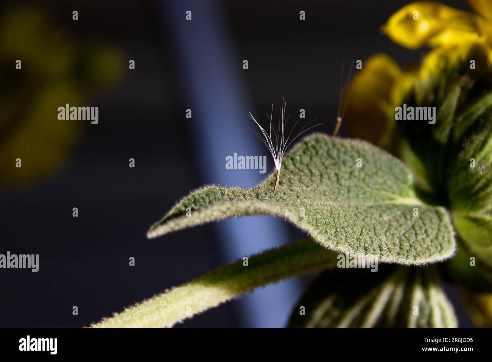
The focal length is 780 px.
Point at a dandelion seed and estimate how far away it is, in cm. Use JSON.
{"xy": [278, 138], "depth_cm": 11.4}
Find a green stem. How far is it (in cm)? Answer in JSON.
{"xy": [223, 286], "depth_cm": 10.7}
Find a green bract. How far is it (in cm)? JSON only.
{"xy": [374, 301], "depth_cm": 13.4}
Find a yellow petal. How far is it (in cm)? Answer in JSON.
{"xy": [376, 99], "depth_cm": 14.4}
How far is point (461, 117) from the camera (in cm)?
11.7
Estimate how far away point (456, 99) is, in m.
0.119
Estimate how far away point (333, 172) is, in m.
0.112
